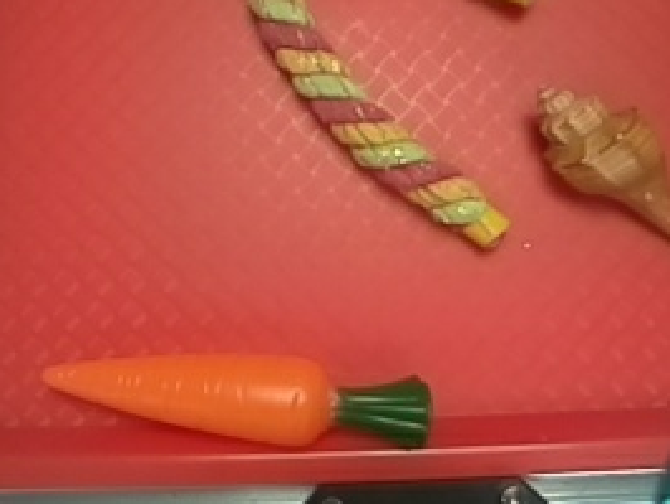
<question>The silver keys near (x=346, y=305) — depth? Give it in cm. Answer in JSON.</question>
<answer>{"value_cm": null}</answer>
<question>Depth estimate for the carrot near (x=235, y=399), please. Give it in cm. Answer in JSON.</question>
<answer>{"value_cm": 26.4}</answer>
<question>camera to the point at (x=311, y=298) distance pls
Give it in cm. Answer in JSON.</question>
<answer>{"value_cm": 28.9}</answer>
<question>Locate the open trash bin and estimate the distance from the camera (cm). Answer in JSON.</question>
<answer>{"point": null, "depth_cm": null}</answer>
